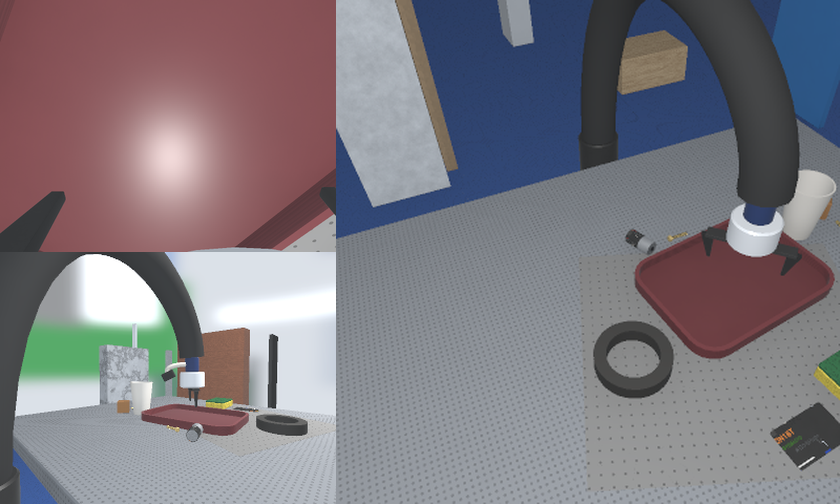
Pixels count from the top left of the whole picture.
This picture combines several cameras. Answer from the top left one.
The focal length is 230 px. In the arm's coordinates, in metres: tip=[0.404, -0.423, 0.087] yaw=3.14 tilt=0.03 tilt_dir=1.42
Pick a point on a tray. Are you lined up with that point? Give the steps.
Tray: at (168, 121)
Going straight down, the gripper lands at: (185, 143)
Gap right in the picture ≈ -0.009 m
Gap up in the picture ≈ 0.015 m
Picture right, in the arm's axes = (cos(yaw), sin(yaw)) = (cos(3.14), sin(3.14)) = (-1.000, 0.002)
Picture up, in the arm's axes = (-sin(yaw), cos(yaw)) = (-0.002, -1.000)
Move = gap right · picture right + gap up · picture up = -0.009 · (-1.000, 0.002) + 0.015 · (-0.002, -1.000) = (0.009, -0.015) m
New position = tip + move = (0.404, -0.423) + (0.009, -0.015) = (0.413, -0.438) m
Distance to move = √(0.009² + (-0.015)²) = 0.017 m
Lined up (within 0.02 m)? 0.017 < 0.02, so yes
